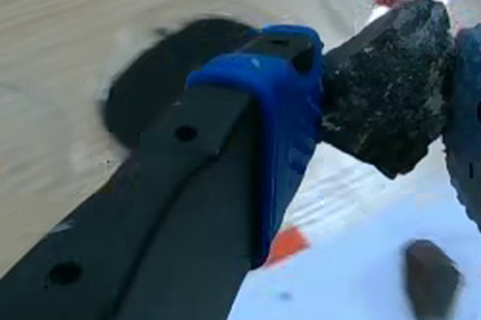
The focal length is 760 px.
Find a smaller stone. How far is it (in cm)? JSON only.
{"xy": [430, 276], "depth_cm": 25.8}
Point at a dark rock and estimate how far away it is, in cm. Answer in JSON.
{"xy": [386, 85], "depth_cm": 14.8}
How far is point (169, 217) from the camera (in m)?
0.087
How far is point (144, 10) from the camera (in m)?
0.349
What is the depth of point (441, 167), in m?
0.303
